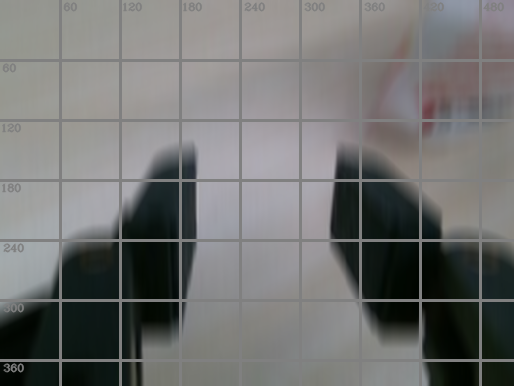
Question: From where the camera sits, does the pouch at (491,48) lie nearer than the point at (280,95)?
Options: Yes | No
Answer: Yes

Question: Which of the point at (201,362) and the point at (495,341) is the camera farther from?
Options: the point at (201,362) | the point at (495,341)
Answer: the point at (201,362)

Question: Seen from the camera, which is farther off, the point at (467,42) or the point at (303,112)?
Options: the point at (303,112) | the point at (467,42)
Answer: the point at (303,112)

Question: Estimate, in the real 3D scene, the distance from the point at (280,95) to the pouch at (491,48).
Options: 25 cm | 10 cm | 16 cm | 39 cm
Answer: 10 cm

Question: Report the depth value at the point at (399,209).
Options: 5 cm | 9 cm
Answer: 9 cm

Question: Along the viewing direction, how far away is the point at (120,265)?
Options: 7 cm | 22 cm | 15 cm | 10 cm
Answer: 7 cm

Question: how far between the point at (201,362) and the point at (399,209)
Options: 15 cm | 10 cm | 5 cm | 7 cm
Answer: 10 cm

